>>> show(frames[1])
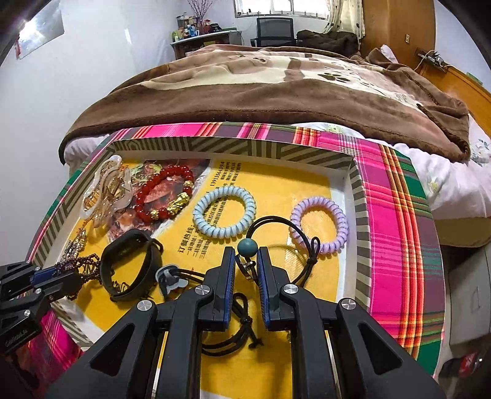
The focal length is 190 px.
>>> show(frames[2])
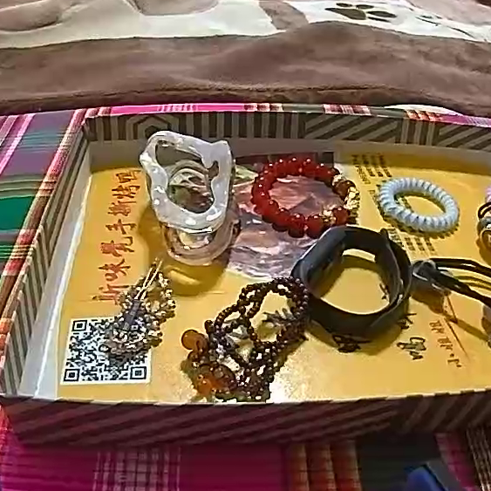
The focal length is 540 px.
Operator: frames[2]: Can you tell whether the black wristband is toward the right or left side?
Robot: right
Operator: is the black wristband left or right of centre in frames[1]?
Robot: left
